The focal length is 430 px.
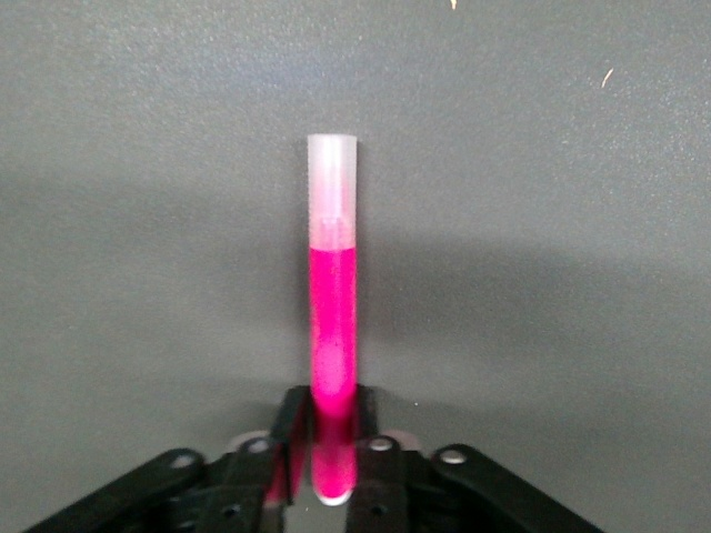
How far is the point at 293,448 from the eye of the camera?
13.3 centimetres

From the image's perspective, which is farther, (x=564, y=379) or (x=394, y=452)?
(x=564, y=379)

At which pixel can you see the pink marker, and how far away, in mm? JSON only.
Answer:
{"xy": [334, 327], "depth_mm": 141}

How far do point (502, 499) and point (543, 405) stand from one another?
0.079 metres

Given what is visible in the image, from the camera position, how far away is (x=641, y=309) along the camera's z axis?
15.4 cm

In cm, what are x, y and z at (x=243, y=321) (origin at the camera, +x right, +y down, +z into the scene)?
(-4.2, 1.8, 15.6)

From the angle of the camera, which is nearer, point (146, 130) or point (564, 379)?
point (146, 130)

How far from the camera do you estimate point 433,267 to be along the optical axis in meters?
0.151

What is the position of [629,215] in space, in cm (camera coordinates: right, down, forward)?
(9.2, -1.9, 14.6)

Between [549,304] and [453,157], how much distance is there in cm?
6.3

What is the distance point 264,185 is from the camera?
0.474 feet

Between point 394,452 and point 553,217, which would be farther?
point 553,217

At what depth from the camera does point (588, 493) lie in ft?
0.567

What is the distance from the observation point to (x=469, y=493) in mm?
98

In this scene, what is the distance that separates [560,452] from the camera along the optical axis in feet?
0.553

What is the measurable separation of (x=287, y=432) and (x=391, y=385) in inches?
1.84

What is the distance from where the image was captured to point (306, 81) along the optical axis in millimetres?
137
